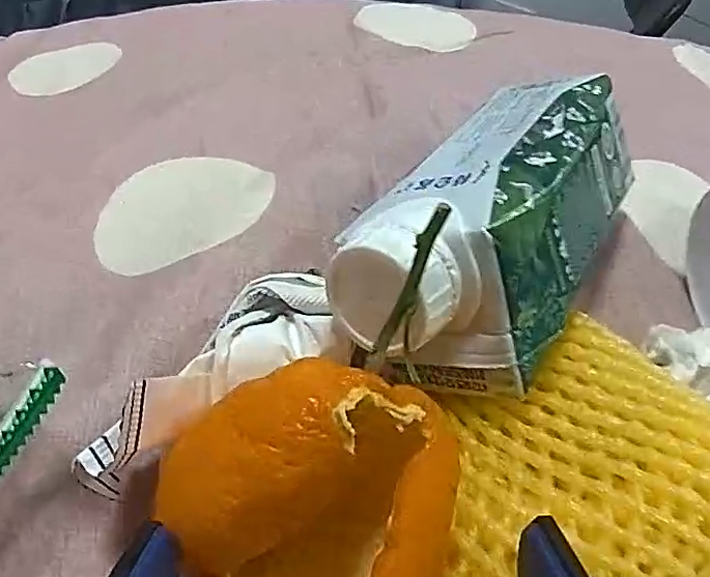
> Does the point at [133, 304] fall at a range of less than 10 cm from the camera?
No.
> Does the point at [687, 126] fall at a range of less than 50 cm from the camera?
Yes.
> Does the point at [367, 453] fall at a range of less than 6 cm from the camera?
No.
